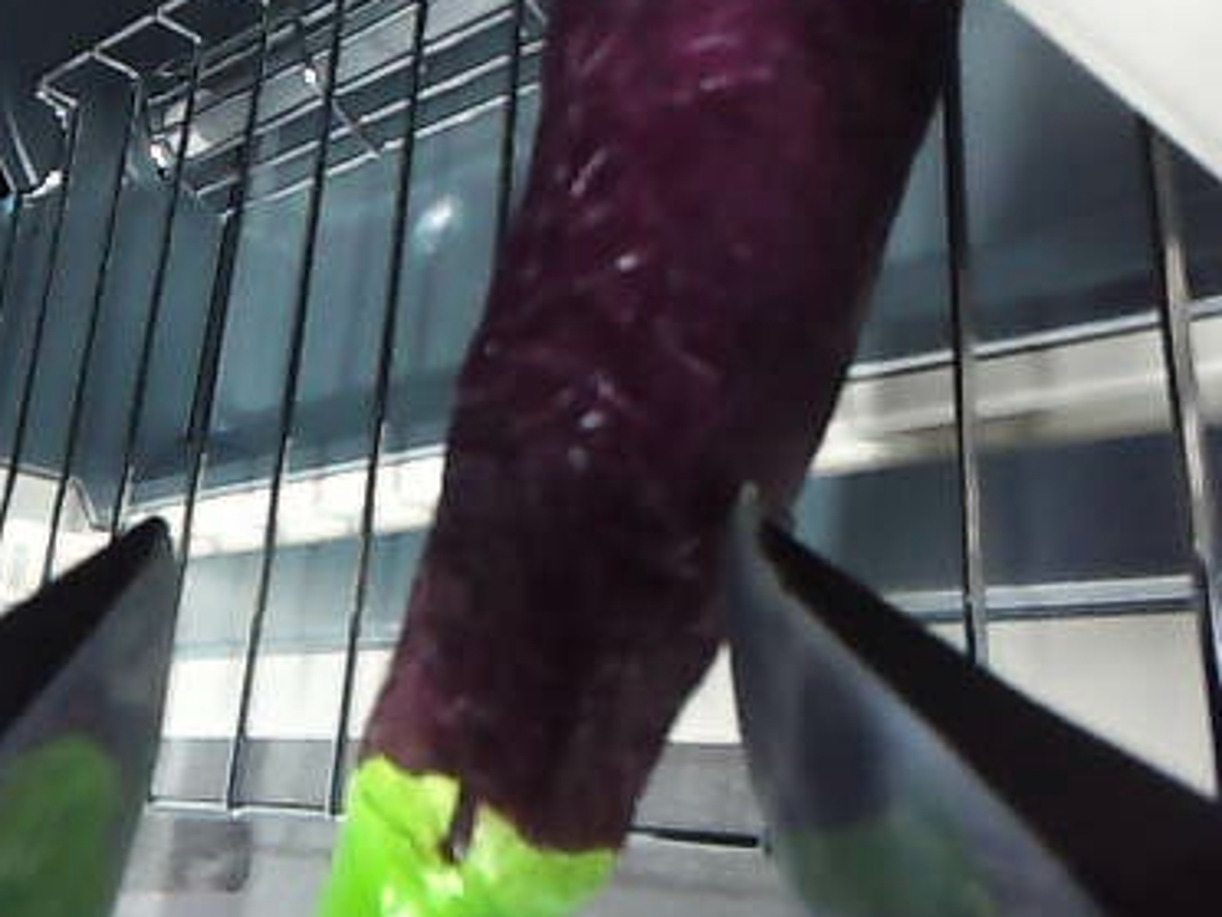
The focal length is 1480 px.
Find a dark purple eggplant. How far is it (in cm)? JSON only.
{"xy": [701, 274], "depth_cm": 13.0}
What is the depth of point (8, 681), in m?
0.10
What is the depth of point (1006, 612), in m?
0.21
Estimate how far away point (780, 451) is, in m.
0.13
